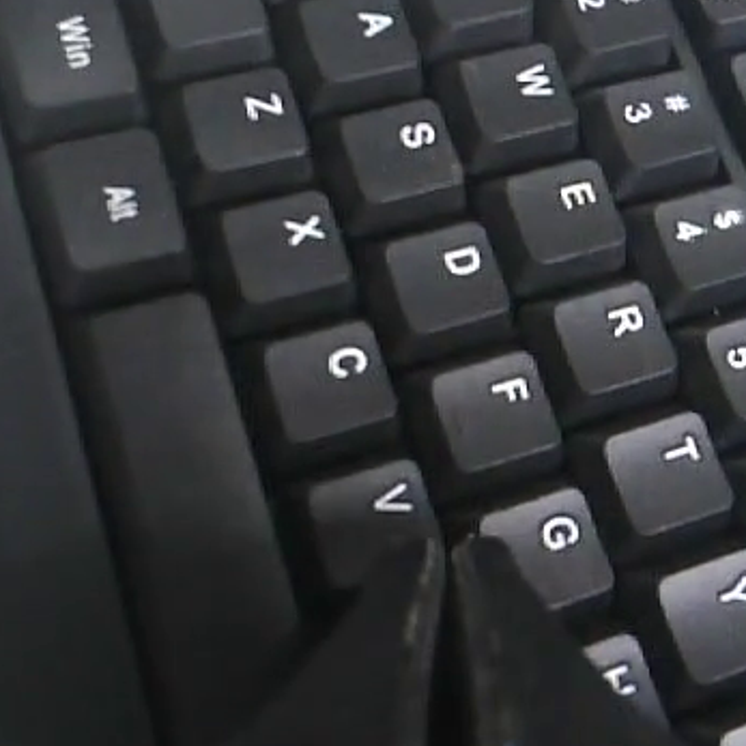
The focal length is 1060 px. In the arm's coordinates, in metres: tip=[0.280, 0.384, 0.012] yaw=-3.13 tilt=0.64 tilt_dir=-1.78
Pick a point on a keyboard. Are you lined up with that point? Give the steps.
Keyboard: at (327, 233)
Where the gripper would land if it went straight down: (437, 672)
Offset right in the picture ≈ -0.015 m
Offset up in the picture ≈ 0.056 m
Picture right, in the arm's axes = (cos(yaw), sin(yaw)) = (cos(-3.13), sin(-3.13)) = (-1.000, -0.012)
Picture up, in the arm's axes = (-sin(yaw), cos(yaw)) = (0.012, -1.000)
Move = offset right × picture right + offset up × picture up = -0.015 × (-1.000, -0.012) + 0.056 × (0.012, -1.000) = (0.016, -0.056) m
Target = tip + move = (0.280, 0.384) + (0.016, -0.056) = (0.296, 0.328) m
Length of the move = √(0.016² + (-0.056)²) = 0.058 m
Lined up (within 0.02 m)? 0.058 ≥ 0.02, so no
